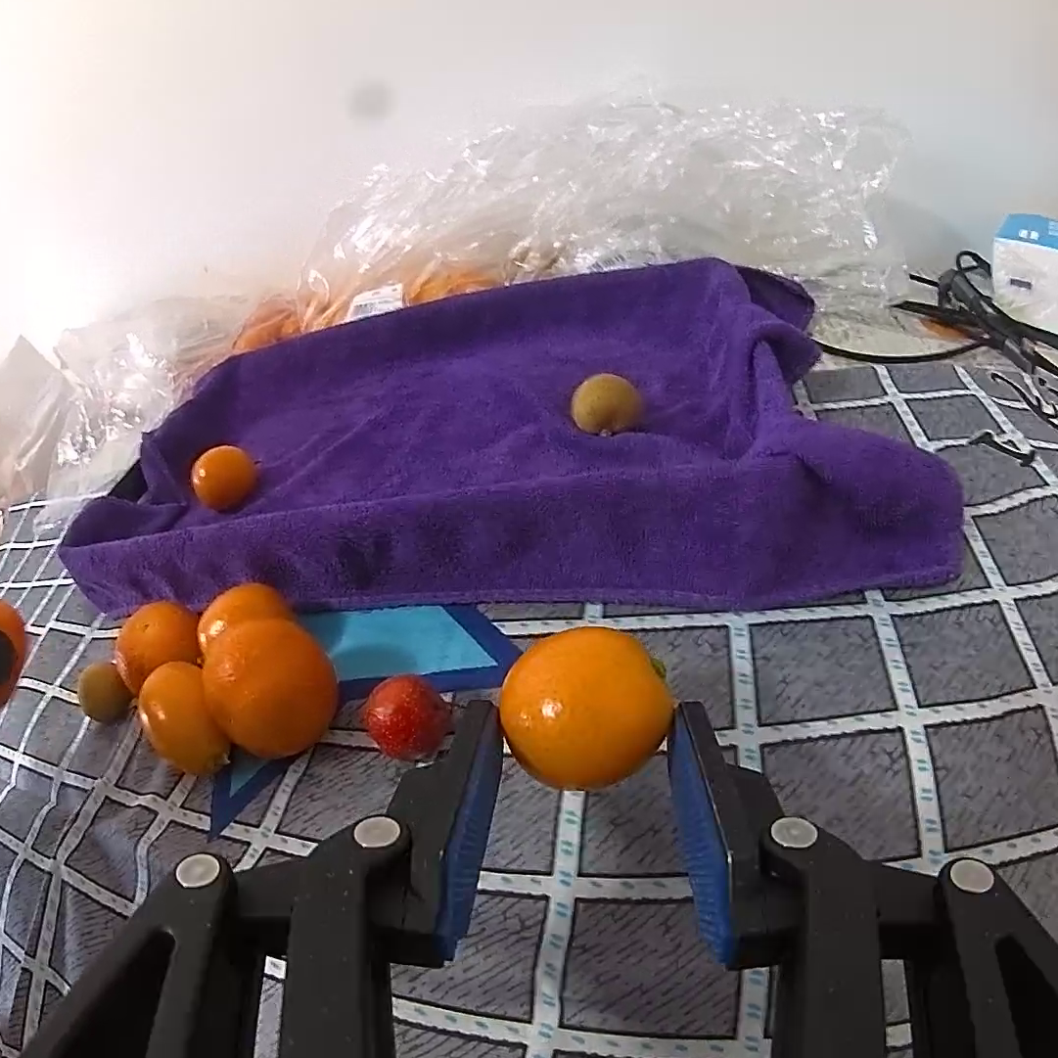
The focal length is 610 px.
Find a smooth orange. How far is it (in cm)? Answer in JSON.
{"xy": [585, 702], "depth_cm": 10.5}
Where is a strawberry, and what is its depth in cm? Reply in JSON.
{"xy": [406, 714], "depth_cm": 14.7}
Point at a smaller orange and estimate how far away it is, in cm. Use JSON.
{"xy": [221, 477], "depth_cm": 24.9}
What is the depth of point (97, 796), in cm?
15.1
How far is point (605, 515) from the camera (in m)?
0.170
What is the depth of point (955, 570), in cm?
16.1
